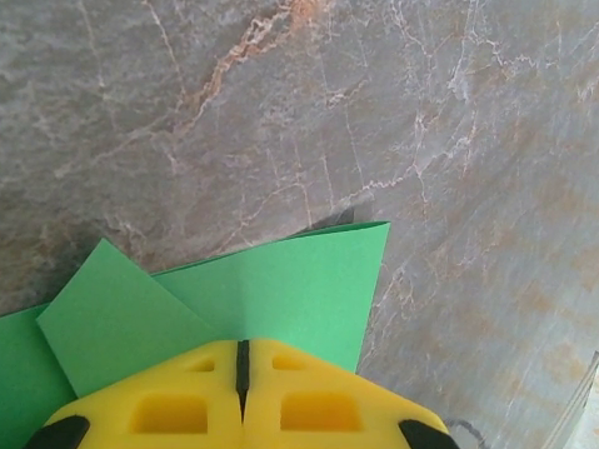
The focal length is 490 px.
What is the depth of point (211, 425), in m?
0.06
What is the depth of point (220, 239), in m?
0.08
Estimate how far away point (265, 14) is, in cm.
7.7
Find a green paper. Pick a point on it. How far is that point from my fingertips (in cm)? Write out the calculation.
Where the fingertips would meet: at (241, 363), depth ≈ 9.4 cm
Green paper: at (114, 323), depth ≈ 7.0 cm
Ahead = object depth − fingertip depth = 7.0 − 9.4 = -2.4 cm
Right of the fingertips ≈ -1.8 cm
Down from the fingertips ≈ -1.4 cm
Distance = √(ahead² + right² + down²) = √((-2.4)² + (-1.8)² + (-1.4)²) = 3.3 cm
